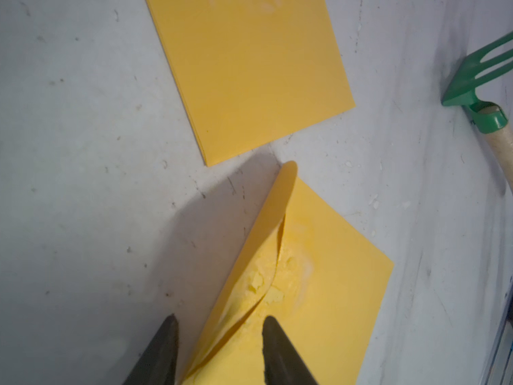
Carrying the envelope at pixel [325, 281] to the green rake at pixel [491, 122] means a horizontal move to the right in the frame.
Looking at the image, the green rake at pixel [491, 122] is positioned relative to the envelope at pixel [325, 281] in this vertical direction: up.
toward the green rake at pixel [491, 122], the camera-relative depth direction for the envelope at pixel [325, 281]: farther
